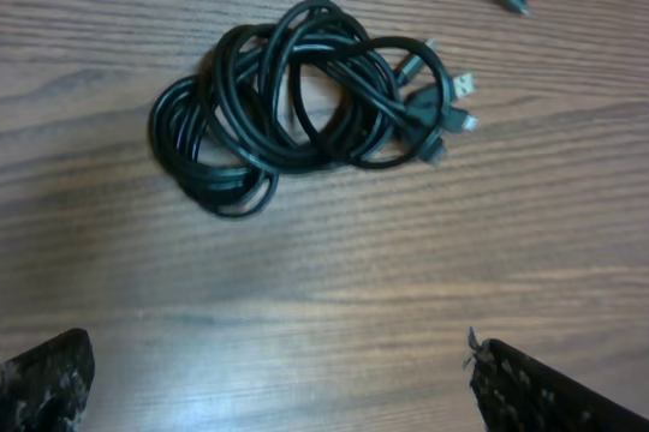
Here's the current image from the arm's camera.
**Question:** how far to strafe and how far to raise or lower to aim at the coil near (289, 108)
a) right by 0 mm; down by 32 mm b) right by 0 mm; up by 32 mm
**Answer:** b)

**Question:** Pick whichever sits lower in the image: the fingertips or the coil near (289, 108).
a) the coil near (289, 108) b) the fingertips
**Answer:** b)

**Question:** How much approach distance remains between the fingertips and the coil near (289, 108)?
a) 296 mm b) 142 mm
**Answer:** b)

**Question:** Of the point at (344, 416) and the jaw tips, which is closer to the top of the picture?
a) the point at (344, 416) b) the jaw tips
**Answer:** b)

